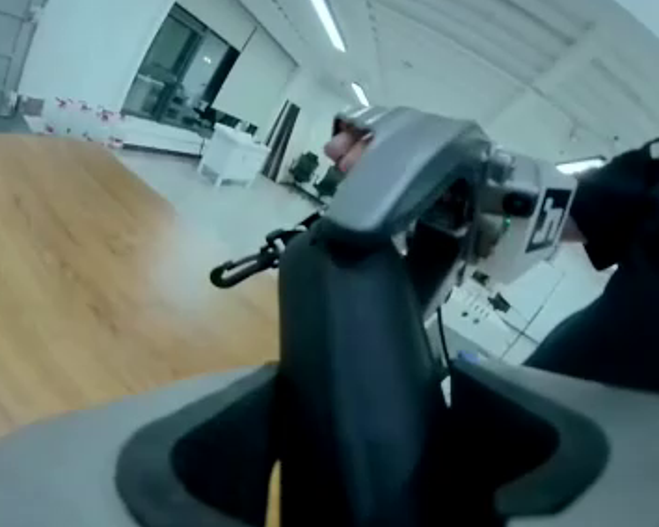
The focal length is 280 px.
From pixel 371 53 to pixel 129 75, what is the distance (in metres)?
2.87

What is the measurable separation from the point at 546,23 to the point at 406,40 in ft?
5.10

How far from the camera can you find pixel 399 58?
2.71m

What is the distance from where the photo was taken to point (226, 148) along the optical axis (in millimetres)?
3490

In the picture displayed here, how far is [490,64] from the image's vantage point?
179.6 cm

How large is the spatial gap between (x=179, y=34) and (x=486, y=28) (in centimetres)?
362.4

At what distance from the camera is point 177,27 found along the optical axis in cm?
262.8

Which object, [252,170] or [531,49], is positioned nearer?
[531,49]

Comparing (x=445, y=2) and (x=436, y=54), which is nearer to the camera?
(x=445, y=2)

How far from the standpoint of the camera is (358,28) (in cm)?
251.4

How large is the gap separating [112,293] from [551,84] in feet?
8.24

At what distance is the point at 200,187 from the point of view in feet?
11.06

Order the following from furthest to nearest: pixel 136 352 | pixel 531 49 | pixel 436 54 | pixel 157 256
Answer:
pixel 436 54 > pixel 531 49 > pixel 157 256 > pixel 136 352

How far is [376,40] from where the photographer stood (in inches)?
100.74

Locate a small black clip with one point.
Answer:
(241, 269)

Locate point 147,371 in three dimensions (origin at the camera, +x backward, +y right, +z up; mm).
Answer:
(-290, -206, -126)

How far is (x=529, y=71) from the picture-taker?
157.7 cm

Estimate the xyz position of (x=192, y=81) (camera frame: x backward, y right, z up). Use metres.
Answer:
(-3.463, -2.105, 2.631)
